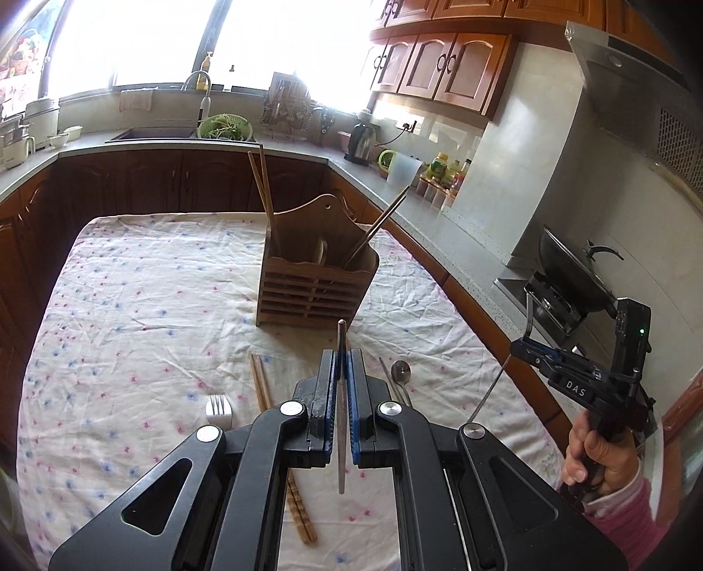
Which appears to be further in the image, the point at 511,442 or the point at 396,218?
the point at 396,218

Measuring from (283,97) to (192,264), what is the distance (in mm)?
1354

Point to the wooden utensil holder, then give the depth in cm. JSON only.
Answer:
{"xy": [314, 288], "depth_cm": 35.5}

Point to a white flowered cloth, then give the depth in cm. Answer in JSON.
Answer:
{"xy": [132, 308], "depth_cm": 31.4}

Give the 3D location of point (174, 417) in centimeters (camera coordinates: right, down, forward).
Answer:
(-17.6, 14.0, 22.9)

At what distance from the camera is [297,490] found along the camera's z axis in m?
0.213

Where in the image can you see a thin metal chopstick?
[342, 395]

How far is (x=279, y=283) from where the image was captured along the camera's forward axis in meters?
0.340

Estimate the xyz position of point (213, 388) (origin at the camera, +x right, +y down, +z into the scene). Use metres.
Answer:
(-0.146, 0.118, 0.279)

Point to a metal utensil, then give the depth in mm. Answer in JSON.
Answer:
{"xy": [377, 227], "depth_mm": 377}

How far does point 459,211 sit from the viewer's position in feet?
3.233

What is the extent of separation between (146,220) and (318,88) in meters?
1.730

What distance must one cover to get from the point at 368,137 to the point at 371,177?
0.345 meters

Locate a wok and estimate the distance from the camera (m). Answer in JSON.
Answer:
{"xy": [571, 277], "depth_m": 0.510}

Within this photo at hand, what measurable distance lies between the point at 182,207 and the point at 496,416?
1.417 m

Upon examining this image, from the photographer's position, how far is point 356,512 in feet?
0.684

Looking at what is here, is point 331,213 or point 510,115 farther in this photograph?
point 510,115

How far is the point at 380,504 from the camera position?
22.1cm

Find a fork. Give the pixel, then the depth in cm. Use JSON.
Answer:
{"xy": [219, 406], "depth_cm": 25.7}

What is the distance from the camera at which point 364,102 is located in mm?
1752

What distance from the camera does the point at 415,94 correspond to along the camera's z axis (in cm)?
104.2

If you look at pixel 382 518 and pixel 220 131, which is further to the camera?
pixel 220 131

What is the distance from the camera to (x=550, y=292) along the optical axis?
0.597 m
